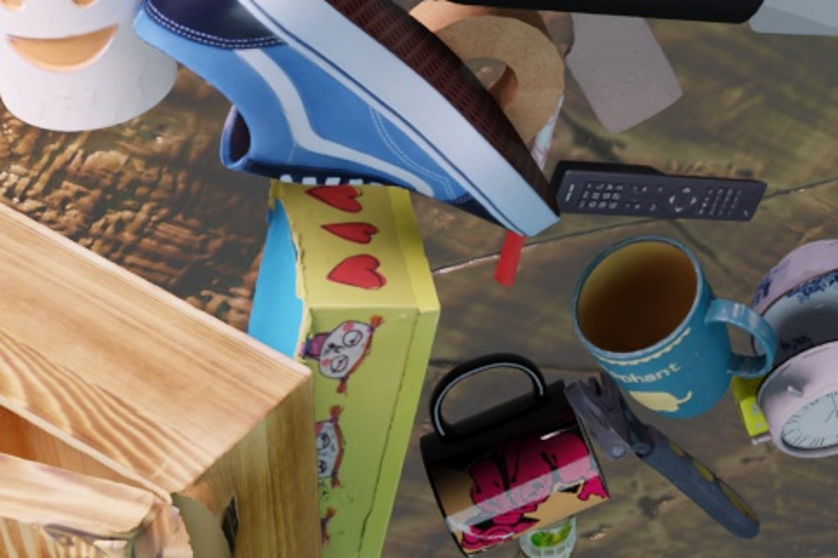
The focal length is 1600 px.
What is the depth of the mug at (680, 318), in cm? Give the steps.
Edge pixels: (590, 262), (728, 389)
Actual size ≈ 11.4 cm
Size in pixels = sqrt((728 - 590)^2 + (389 - 262)^2) = 188 px
Depth = focal length * actual size / size in pixels = 1600 * 11.4 / 188 = 97.0 cm
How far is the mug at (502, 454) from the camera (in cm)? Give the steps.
Edge pixels: (466, 361), (538, 530)
Actual size ≈ 11.6 cm
Size in pixels = sqrt((538 - 466)^2 + (530 - 361)^2) = 184 px
Depth = focal length * actual size / size in pixels = 1600 * 11.6 / 184 = 100.9 cm
